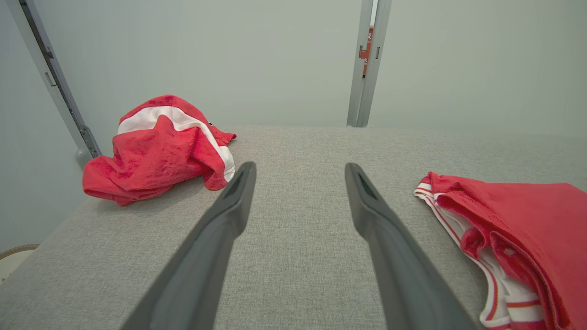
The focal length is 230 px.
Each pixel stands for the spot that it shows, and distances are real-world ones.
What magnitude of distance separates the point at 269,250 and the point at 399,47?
0.714m

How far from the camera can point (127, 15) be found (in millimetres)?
634

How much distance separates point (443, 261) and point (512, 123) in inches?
35.81

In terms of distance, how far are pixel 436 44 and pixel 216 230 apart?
837 mm

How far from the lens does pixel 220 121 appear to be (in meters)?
0.801

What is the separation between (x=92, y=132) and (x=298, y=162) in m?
0.923

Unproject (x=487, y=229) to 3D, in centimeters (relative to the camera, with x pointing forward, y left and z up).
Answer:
(19.0, -17.1, -6.3)

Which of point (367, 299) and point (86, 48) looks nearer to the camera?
point (367, 299)

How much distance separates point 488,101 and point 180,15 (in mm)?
1034

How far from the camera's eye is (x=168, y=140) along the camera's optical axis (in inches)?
10.37

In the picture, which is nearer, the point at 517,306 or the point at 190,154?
the point at 517,306

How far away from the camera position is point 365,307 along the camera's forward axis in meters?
0.181

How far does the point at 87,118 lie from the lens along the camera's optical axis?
802 mm

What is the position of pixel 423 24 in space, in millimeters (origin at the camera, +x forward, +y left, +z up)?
(639, -381, 391)

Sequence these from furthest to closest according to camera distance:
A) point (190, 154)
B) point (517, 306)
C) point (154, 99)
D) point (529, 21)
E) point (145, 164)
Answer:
point (529, 21) → point (154, 99) → point (190, 154) → point (145, 164) → point (517, 306)

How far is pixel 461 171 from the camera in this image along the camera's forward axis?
12.88 inches

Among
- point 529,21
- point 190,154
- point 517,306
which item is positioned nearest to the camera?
point 517,306

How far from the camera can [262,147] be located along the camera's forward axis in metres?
0.393

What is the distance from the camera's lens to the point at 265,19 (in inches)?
25.20

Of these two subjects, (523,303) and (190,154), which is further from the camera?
(190,154)

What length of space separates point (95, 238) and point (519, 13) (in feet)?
3.583

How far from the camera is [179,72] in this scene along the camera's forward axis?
28.31 inches

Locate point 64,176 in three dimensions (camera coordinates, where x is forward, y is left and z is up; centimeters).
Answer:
(58.0, 62.0, -4.9)
